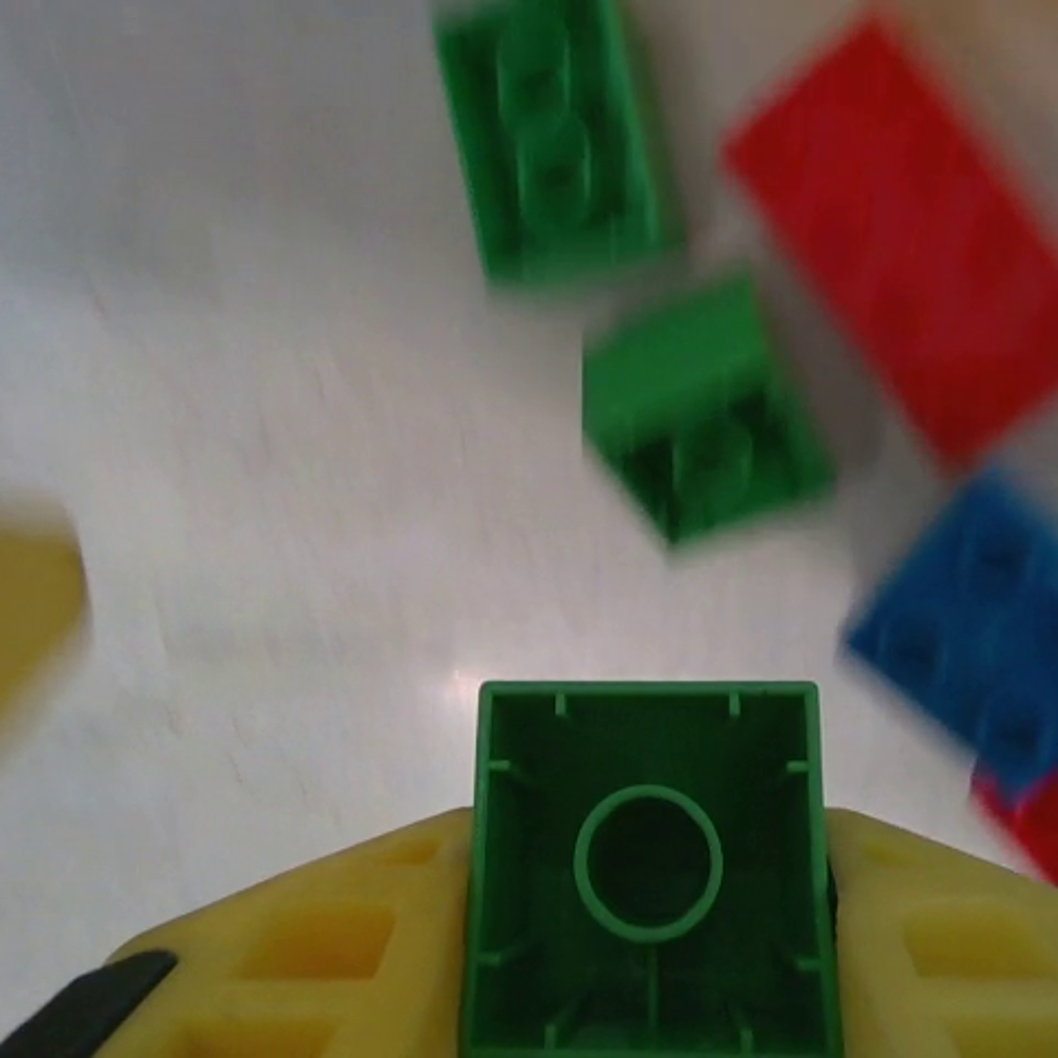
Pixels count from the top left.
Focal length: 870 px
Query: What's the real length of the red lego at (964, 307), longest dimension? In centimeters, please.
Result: Roughly 6.1 cm at its longest.
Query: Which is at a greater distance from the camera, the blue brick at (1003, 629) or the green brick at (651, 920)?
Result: The blue brick is deeper.
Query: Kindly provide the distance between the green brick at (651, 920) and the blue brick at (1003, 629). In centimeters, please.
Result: ~6.4 cm
